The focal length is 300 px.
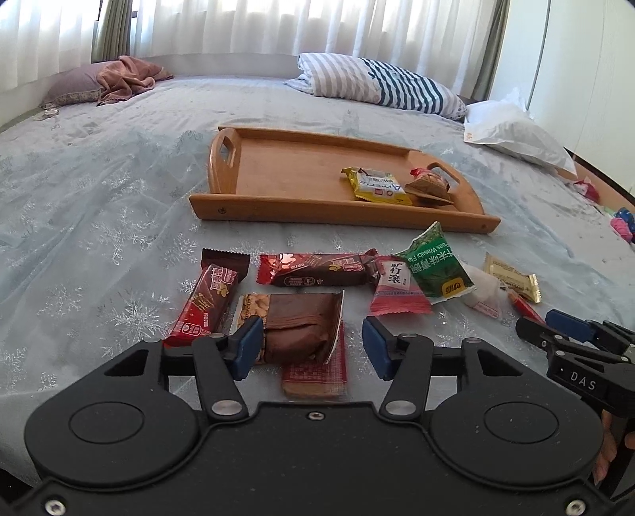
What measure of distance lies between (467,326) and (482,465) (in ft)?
0.64

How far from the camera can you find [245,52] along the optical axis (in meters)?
1.36

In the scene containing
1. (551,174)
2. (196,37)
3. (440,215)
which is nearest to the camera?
(440,215)

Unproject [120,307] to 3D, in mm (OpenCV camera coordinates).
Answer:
(-135, 39, 169)

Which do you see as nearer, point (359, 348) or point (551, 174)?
point (359, 348)

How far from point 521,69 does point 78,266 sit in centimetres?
200.8

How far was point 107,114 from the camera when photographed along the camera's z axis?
57.5cm

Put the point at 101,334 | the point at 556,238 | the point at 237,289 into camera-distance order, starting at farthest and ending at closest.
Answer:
the point at 556,238, the point at 237,289, the point at 101,334

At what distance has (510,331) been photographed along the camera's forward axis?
21.3 centimetres

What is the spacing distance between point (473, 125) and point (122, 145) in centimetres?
135.5

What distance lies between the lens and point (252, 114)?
64.3cm

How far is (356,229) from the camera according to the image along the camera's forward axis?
0.30m

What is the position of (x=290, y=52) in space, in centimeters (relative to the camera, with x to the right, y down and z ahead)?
(-14.7, -112.3, 140.8)

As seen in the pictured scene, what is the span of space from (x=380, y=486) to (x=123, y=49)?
72.81 inches

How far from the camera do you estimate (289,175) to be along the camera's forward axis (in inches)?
14.48

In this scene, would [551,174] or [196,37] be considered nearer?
[551,174]

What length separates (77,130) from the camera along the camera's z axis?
456 mm

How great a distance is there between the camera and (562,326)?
0.626 feet

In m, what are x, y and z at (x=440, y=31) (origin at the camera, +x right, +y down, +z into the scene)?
(0.783, -1.388, 1.373)

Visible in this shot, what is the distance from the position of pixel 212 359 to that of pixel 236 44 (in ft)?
5.77

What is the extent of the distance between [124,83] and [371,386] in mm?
1180

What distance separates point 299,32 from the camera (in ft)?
4.36

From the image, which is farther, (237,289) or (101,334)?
(237,289)
